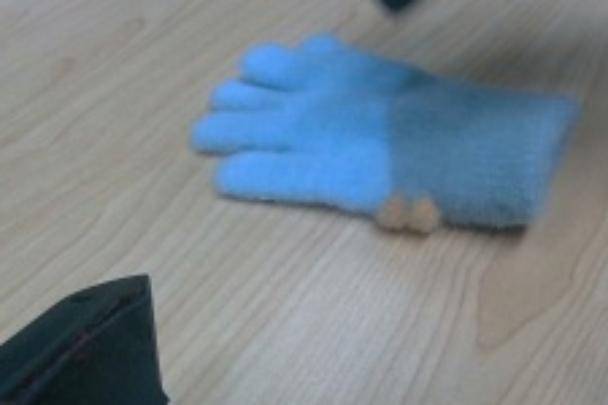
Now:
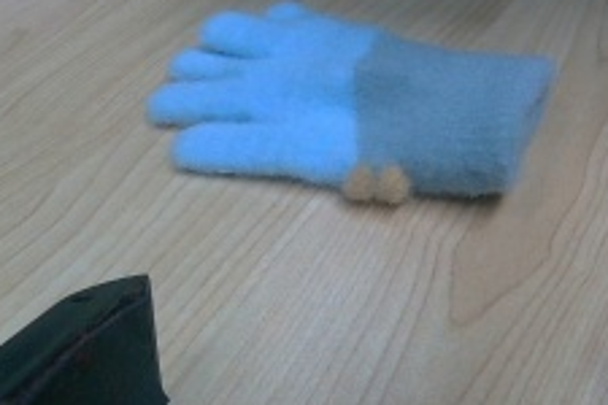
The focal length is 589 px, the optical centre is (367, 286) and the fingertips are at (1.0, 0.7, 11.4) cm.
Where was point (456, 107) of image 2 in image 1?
[484, 143]
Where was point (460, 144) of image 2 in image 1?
[489, 178]
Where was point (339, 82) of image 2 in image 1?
[372, 116]
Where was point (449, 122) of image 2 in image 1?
[478, 157]
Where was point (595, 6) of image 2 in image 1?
out of view
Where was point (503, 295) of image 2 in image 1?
[528, 321]
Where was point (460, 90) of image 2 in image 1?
[489, 127]
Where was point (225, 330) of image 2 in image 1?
[267, 349]
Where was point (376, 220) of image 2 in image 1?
[408, 247]
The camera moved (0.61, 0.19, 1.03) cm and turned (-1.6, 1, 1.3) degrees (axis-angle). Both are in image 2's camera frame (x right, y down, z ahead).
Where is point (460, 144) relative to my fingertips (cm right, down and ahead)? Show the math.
Match in image 1: (489, 178)
Lens distortion: small
Without the rotation = (489, 178) rotated by (1.6, -1, -1.3) degrees = (476, 159)
Shift in x = 476 - 460 = 16 px
Pixels from centre = 476 - 367 = 109 px
Depth = (focal length × move right - pixels from centre × move ahead) / shift = (589 × 0.61 - 109 × 1.03) / 16 = (359.29 - 112.27) / 16 = 247.02 / 16 = 15.4 cm
Right of the camera = (x - centre x) × depth / focal length = (460 - 367) × 15.4 / 589 = 2.4 cm
Down from the camera = (y - centre y) × depth / focal length = (144 - 286) × 15.4 / 589 = -3.7 cm
From the fingertips = (right, down, depth) - fingertips = (2.4, -3.7, 15.4) - (1.0, 0.7, 11.4) = (1.4, -4.4, 4.0) cm
Between the fingers? no
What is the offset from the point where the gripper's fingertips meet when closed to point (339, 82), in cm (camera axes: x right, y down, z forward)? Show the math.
Match in image 1: (372, 116)
Lens distortion: small
Without the rotation = (372, 116) rotated by (1.6, -1, -1.3) degrees = (358, 98)
Shift in x = 358 - 339 = 19 px
Pixels from centre = 358 - 367 = -9 px
Depth = (focal length × move right - pixels from centre × move ahead) / shift = (589 × 0.61 - (-9) × 1.03) / 19 = (359.29 - (-9.27)) / 19 = 368.56 / 19 = 19.4 cm
Right of the camera = (x - centre x) × depth / focal length = (339 - 367) × 19.4 / 589 = -0.9 cm
Down from the camera = (y - centre y) × depth / focal length = (82 - 286) × 19.4 / 589 = -6.7 cm
From the fingertips = (right, down, depth) - fingertips = (-0.9, -6.7, 19.4) - (1.0, 0.7, 11.4) = (-1.9, -7.4, 8.0) cm
Between the fingers? no
